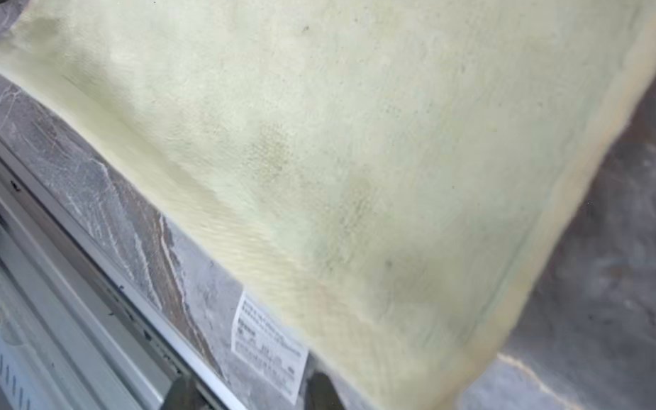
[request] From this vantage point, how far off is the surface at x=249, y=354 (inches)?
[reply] 7.4 inches
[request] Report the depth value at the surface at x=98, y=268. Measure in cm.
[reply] 25.6 centimetres
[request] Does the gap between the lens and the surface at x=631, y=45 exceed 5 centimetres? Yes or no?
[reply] yes
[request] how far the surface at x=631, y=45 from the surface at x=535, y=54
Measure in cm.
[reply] 1.6 centimetres
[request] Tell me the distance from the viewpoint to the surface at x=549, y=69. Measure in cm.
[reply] 10.8 centimetres
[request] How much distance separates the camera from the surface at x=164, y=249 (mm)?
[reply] 204 millimetres
